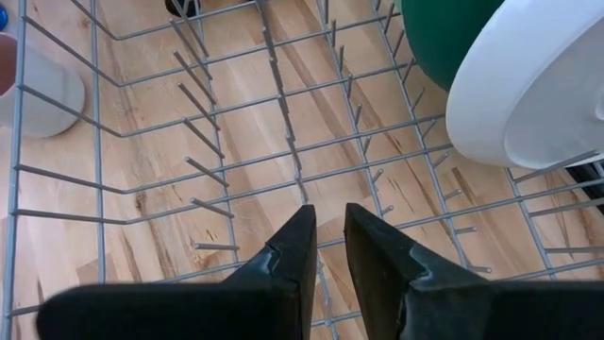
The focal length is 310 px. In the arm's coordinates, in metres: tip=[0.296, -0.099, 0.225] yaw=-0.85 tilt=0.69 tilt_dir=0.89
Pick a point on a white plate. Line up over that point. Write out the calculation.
White plate: at (525, 104)
Where the gripper would land: (341, 257)
Gap right in the image ≈ 0.105 m
Gap up in the image ≈ 0.071 m
Image right, in the arm's axes = (cos(yaw), sin(yaw)) = (cos(-0.85), sin(-0.85)) = (0.660, -0.751)
Image up, in the arm's axes = (-sin(yaw), cos(yaw)) = (0.751, 0.660)
Move = gap right * image right + gap up * image up = 0.105 * (0.660, -0.751) + 0.071 * (0.751, 0.660) = (0.123, -0.032) m
Goal = tip + move = (0.296, -0.099) + (0.123, -0.032) = (0.419, -0.131) m
Length of the move = sqrt(0.123^2 + (-0.032)^2) = 0.127 m
Lined up before the move (within 0.02 m)? 0.127 >= 0.02, so no
